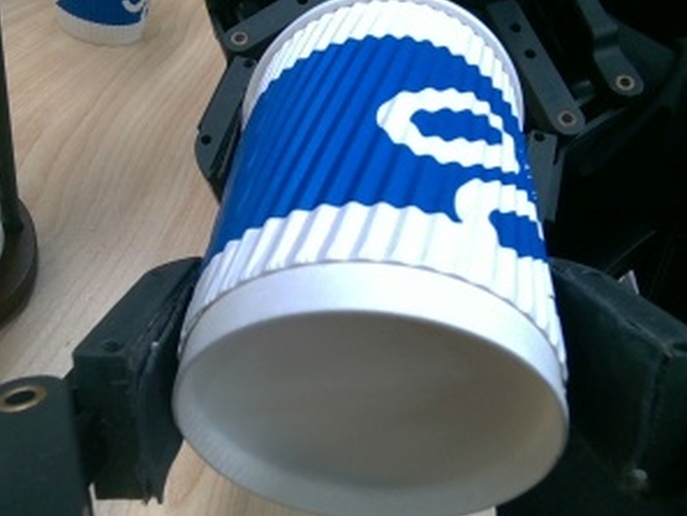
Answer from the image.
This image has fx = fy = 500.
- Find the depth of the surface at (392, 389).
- 6.5cm
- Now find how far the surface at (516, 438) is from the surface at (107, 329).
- 5.9cm
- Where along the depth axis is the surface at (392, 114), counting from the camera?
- 7.7cm
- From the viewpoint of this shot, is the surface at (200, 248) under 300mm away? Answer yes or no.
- yes
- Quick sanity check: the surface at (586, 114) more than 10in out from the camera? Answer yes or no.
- no
